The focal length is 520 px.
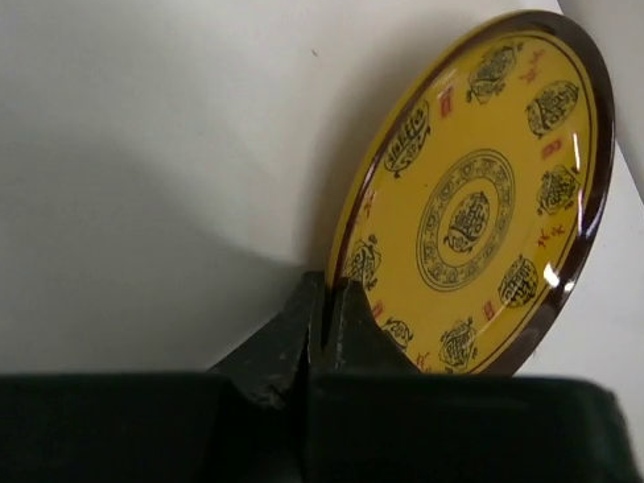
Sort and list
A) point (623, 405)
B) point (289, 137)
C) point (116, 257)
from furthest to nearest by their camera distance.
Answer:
point (623, 405)
point (289, 137)
point (116, 257)

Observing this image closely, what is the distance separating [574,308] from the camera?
0.317 metres

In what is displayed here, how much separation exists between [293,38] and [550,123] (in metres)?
0.110

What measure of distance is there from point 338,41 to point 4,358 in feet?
0.353

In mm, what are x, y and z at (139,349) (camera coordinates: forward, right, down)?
(119, -41, 24)

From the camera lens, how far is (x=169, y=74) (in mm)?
111

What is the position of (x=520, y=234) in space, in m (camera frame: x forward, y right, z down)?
(0.208, 0.082, -0.003)

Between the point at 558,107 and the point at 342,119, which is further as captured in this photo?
the point at 558,107

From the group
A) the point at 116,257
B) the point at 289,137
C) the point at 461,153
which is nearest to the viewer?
the point at 116,257

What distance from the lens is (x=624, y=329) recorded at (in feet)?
1.366

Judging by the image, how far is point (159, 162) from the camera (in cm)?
11.3

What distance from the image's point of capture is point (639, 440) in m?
0.563

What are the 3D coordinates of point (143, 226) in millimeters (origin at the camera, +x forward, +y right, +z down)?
(114, -38, -3)

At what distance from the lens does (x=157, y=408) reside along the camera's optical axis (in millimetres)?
34

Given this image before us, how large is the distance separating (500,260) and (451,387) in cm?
18.3

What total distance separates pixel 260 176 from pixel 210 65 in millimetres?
29

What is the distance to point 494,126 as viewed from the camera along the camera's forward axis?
0.569 ft

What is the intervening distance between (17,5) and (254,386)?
0.076m

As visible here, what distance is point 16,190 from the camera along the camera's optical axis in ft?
0.315

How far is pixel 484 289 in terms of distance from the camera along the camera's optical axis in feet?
0.670

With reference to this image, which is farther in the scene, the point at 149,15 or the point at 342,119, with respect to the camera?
the point at 342,119

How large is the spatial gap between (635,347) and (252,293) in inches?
17.61

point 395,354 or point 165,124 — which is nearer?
point 395,354
